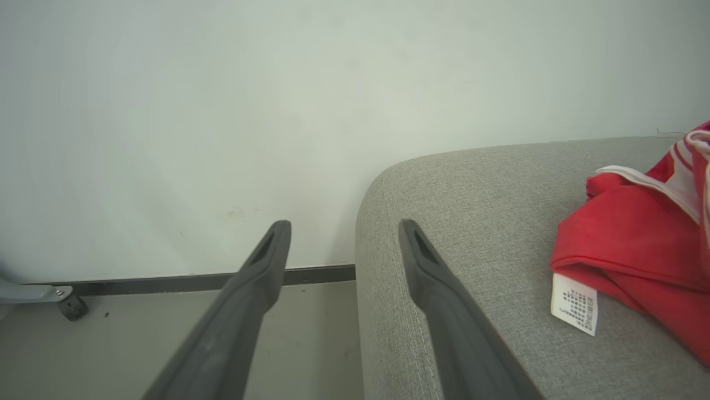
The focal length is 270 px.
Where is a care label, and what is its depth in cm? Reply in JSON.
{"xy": [574, 304], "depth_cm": 15.5}
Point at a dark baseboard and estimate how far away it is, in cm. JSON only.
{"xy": [183, 280], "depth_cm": 64.0}
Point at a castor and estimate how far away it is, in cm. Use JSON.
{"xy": [71, 306], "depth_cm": 59.6}
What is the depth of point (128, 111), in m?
0.409
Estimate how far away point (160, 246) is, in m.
0.579
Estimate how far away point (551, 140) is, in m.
0.443
